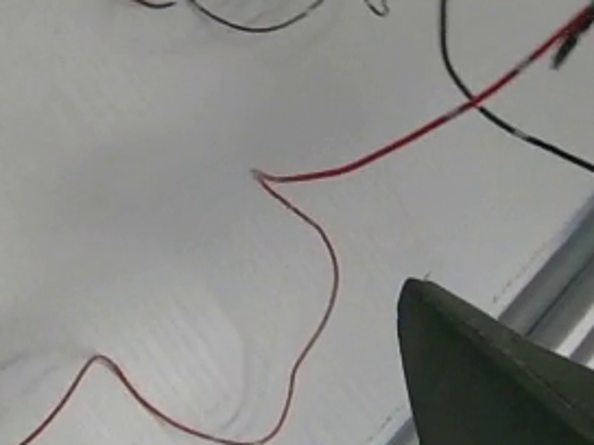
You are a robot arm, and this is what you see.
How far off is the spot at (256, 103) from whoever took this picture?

34.7 cm from the camera.

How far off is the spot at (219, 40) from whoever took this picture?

33.9 cm from the camera.

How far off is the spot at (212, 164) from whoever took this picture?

33.3 cm from the camera.

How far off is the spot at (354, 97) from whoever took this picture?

37.6 cm from the camera.

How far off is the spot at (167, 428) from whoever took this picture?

31.4 cm from the camera.

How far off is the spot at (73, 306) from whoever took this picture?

29.6 cm from the camera.

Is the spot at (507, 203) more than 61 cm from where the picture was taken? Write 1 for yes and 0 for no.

0

